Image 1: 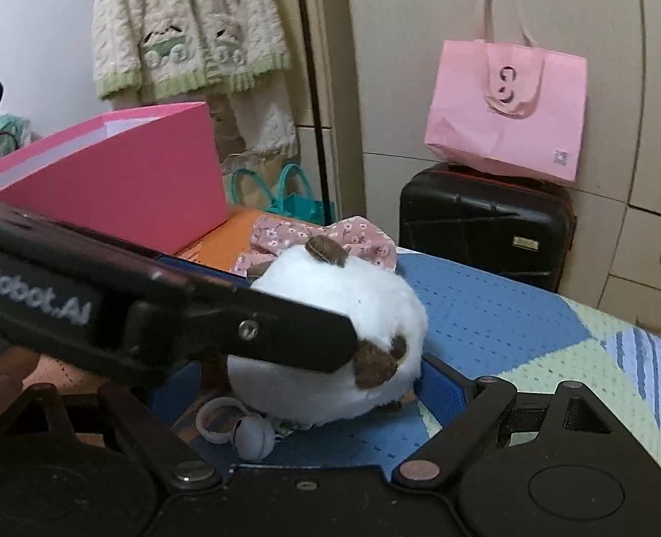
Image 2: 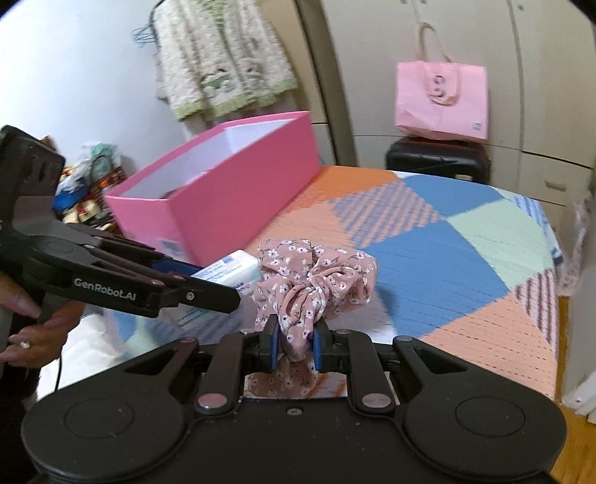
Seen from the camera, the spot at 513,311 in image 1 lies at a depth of 20 cm.
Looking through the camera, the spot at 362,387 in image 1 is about 12 cm away.
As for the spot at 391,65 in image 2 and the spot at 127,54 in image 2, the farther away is the spot at 127,54 in image 2.
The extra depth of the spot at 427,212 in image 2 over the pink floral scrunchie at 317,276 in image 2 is 16 cm.
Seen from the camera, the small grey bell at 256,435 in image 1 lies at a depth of 13 cm.
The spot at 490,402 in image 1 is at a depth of 8 cm.
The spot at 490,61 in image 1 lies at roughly 64 cm from the camera.
